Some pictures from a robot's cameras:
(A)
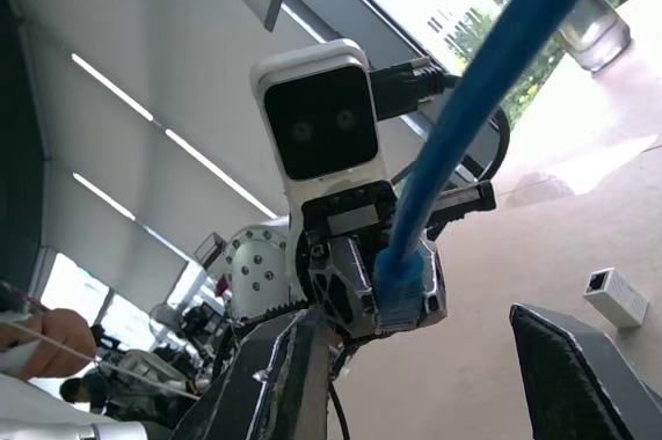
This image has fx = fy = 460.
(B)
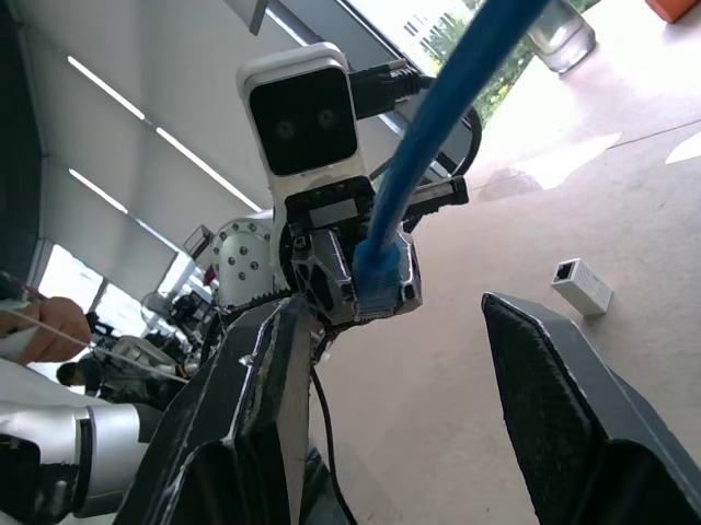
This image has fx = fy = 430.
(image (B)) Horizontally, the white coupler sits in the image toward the right.
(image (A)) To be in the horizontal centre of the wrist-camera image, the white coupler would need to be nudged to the left.
